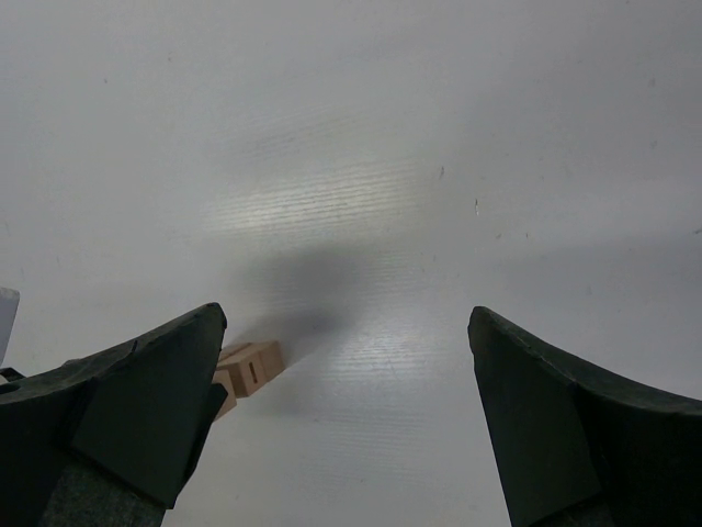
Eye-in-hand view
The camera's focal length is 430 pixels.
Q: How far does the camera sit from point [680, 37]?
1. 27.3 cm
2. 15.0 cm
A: 1.
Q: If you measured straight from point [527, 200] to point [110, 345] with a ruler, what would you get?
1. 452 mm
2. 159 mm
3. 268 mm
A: 1.
